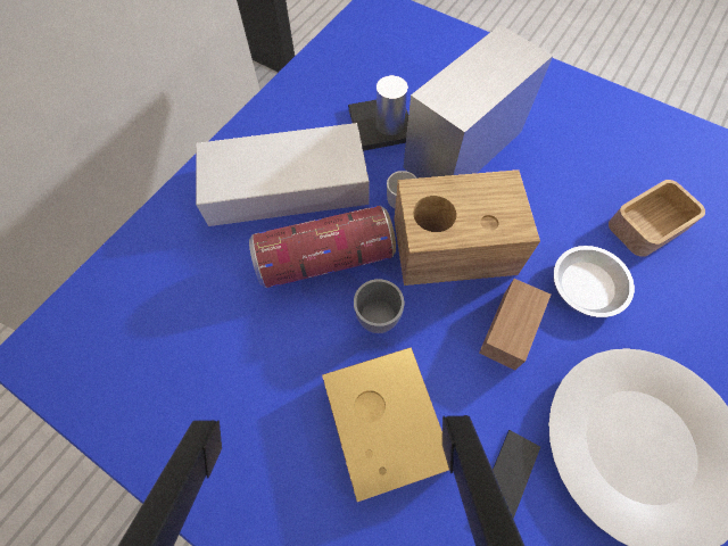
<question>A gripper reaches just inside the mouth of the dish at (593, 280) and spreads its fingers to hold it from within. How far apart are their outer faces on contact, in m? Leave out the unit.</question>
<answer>0.07</answer>
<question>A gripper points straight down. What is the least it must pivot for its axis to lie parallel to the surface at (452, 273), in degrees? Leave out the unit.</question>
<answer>0</answer>
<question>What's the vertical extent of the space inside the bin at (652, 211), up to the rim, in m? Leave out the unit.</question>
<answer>0.02</answer>
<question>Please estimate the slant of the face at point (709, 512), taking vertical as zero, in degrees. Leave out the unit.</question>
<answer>75</answer>
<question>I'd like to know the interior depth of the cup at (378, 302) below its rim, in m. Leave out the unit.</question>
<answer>0.03</answer>
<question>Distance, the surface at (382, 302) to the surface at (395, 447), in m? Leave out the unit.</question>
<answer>0.14</answer>
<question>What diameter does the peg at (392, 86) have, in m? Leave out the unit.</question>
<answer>0.03</answer>
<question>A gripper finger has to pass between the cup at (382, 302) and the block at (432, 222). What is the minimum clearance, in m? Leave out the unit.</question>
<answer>0.02</answer>
